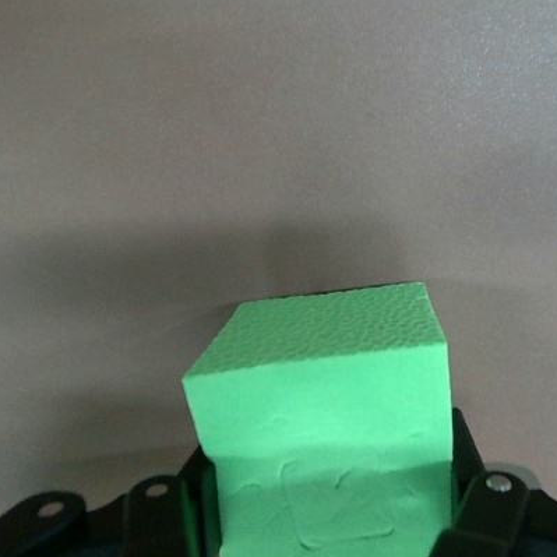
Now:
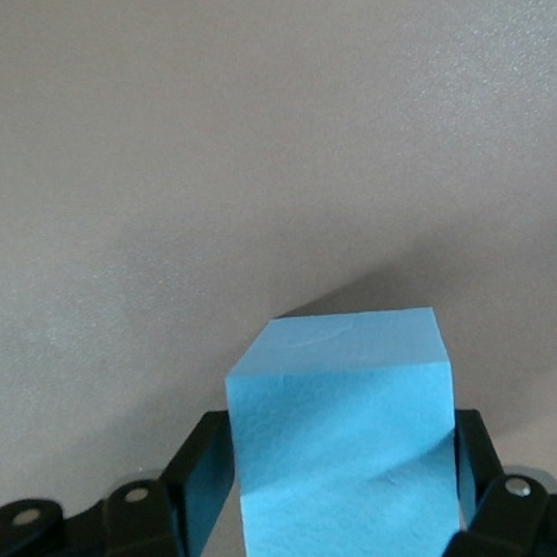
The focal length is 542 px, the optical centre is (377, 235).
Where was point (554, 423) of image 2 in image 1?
out of view
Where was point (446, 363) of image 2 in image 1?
moved
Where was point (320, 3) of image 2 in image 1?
out of view
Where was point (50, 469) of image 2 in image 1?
out of view
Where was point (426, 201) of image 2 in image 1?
out of view
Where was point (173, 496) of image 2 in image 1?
on the gripper
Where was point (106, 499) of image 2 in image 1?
on the gripper
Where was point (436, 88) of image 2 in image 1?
out of view
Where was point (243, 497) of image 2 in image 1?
moved
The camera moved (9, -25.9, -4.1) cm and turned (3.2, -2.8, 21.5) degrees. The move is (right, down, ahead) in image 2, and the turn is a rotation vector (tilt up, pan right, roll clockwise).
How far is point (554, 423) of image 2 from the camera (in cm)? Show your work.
Same point in image 1: out of view, so can't triangulate
Depth ~ 20.2 cm
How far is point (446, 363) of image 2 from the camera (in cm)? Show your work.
Same point in image 1: it moved, so can't triangulate
Depth ~ 13.8 cm
